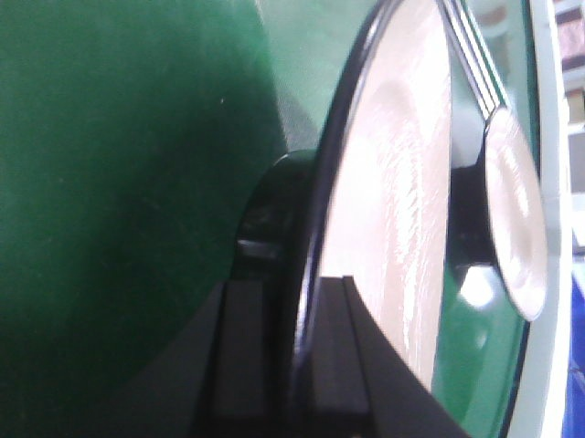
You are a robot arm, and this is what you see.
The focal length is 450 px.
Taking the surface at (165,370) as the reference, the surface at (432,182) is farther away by 16.5 cm.
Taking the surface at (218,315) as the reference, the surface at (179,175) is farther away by 10.6 cm.
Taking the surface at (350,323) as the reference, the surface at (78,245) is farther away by 7.2 cm.
